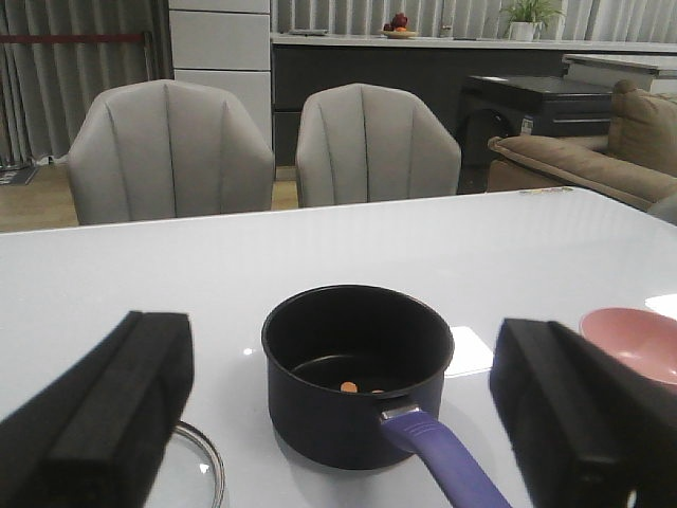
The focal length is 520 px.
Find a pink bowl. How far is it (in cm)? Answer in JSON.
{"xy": [640, 338], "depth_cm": 57.1}
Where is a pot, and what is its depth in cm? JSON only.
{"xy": [374, 339], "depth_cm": 54.4}
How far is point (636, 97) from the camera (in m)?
1.783
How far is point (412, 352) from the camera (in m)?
0.517
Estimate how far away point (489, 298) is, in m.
0.705
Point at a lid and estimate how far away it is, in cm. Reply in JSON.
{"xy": [191, 481], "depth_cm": 41.6}
